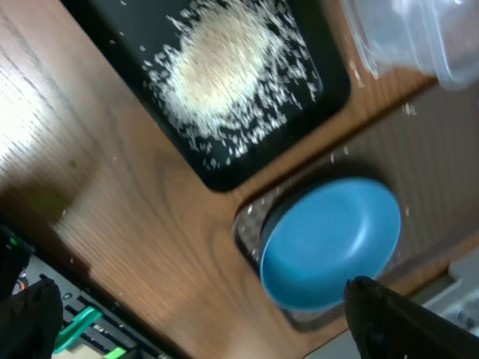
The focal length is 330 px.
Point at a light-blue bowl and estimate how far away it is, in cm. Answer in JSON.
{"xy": [330, 234], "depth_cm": 46.8}
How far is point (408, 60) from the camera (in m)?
0.338
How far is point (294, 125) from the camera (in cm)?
38.0
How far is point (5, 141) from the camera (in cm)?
31.3
